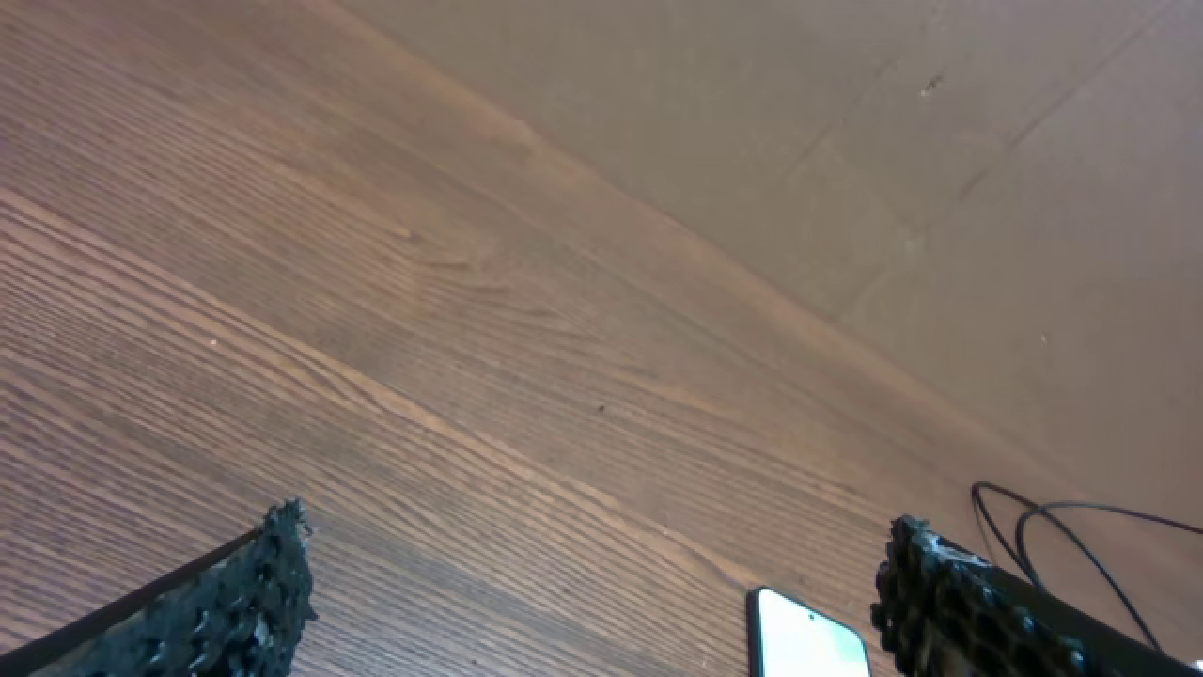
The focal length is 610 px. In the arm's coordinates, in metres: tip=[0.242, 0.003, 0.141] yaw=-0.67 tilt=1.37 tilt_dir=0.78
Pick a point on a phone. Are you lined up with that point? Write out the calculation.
Phone: at (807, 644)
Going straight down, the gripper lands: below the picture
Gap right in the picture ≈ 0.215 m
Gap up in the picture ≈ 0.090 m
Picture right, in the arm's axes = (cos(yaw), sin(yaw)) = (cos(-0.67), sin(-0.67)) = (0.784, -0.621)
Picture up, in the arm's axes = (-sin(yaw), cos(yaw)) = (0.621, 0.784)
Move = gap right × picture right + gap up × picture up = 0.215 × (0.784, -0.621) + 0.090 × (0.621, 0.784) = (0.224, -0.063) m
Target = tip + move = (0.242, 0.003) + (0.224, -0.063) = (0.466, -0.060) m
Distance to move = √(0.224² + (-0.063)²) = 0.233 m
Lined up (within 0.02 m)? 0.233 ≥ 0.02, so no
